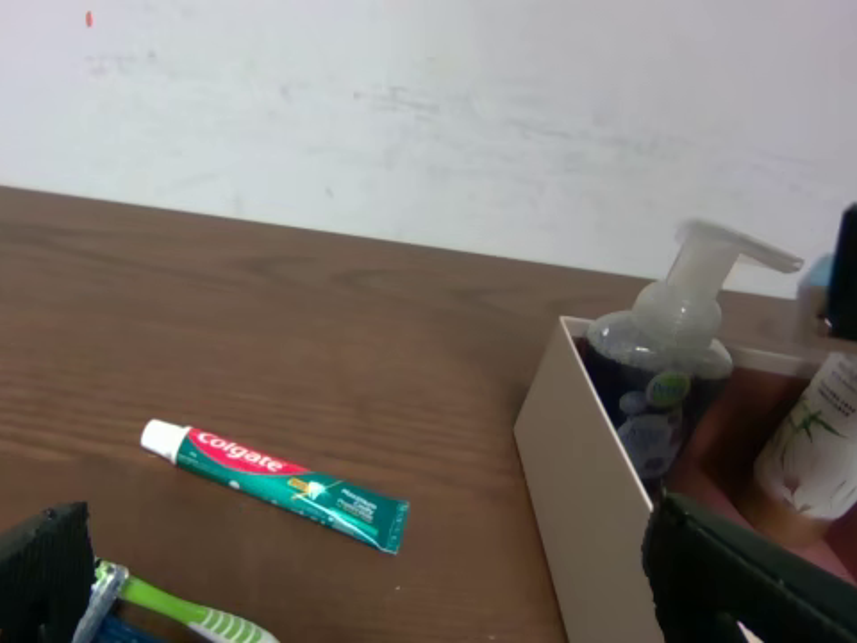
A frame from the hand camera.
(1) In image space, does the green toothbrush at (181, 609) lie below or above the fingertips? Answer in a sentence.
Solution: The green toothbrush at (181, 609) appears below the fingertips in the camera image.
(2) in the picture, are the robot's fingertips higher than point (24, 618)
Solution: Yep.
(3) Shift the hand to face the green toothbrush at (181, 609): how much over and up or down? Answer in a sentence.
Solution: Move 7.3 centimetres left and 14.1 centimetres down.
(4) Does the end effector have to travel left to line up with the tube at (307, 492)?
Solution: yep
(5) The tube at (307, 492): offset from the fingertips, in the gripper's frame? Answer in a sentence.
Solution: Measured from the fingertips in the end effector's frame, the tube at (307, 492) lies 2.5 centimetres left, 13.7 centimetres down and 15.8 centimetres forward.
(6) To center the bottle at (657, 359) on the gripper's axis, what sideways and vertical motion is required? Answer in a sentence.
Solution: Move the gripper 15.0 centimetres right and 7.2 centimetres down.
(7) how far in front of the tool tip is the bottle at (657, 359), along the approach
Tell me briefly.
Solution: 18.1 centimetres along the approach axis.
